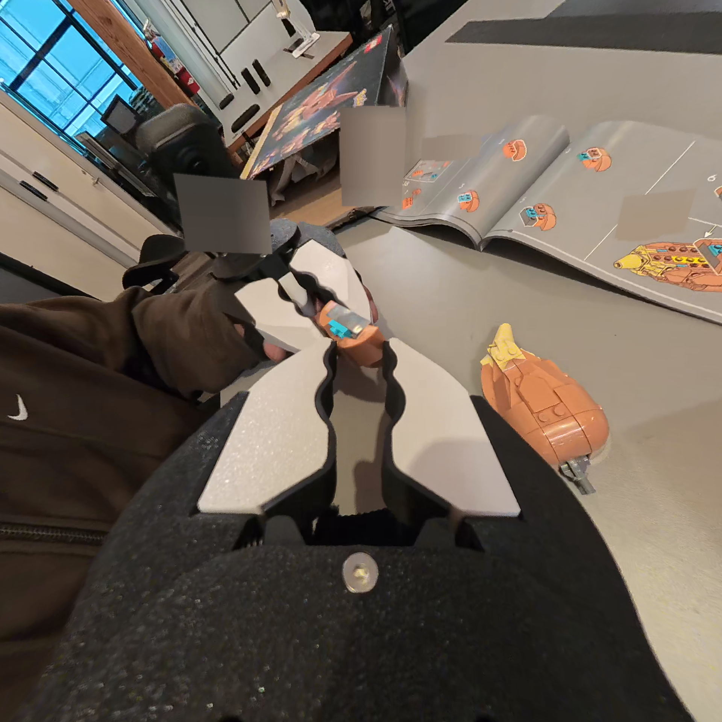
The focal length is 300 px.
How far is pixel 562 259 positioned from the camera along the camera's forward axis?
0.214m

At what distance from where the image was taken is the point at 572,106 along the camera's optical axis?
0.305m

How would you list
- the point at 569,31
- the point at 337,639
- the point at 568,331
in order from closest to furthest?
the point at 337,639 < the point at 568,331 < the point at 569,31

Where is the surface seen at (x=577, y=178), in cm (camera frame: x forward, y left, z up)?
(23.0, -16.5, 13.9)

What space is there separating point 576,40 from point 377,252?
0.339 meters

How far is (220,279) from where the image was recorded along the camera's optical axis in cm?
21.7

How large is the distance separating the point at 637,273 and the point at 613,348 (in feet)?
0.174

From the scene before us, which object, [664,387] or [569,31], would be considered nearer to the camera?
[664,387]

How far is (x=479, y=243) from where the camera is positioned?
27.0 centimetres

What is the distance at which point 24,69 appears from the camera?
3314mm

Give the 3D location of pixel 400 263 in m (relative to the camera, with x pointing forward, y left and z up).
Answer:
(0.324, -0.042, 0.105)

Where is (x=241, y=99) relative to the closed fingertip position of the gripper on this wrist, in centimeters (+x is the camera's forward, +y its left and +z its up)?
(176.6, 75.5, 163.9)

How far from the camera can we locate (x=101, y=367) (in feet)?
1.062

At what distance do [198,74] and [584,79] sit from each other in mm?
6237

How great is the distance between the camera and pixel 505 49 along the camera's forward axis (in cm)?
42.1

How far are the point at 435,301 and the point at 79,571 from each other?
33.1 centimetres

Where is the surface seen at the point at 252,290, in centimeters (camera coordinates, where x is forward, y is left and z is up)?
(20.1, 7.2, 4.7)

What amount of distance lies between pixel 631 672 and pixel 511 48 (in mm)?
623

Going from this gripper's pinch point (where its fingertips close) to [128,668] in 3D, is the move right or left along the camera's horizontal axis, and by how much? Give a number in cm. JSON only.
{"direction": "left", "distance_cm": 3.0}

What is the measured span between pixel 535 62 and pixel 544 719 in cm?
56.3

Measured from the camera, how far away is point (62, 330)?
1.068ft

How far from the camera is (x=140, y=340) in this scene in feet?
1.250

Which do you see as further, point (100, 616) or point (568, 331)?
point (568, 331)

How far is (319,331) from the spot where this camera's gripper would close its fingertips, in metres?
0.030

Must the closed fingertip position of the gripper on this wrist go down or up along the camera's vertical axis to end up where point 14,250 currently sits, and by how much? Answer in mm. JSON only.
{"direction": "up", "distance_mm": 711}

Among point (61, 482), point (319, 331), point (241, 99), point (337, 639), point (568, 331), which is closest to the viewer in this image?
point (337, 639)

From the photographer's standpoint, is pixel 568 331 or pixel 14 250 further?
pixel 14 250
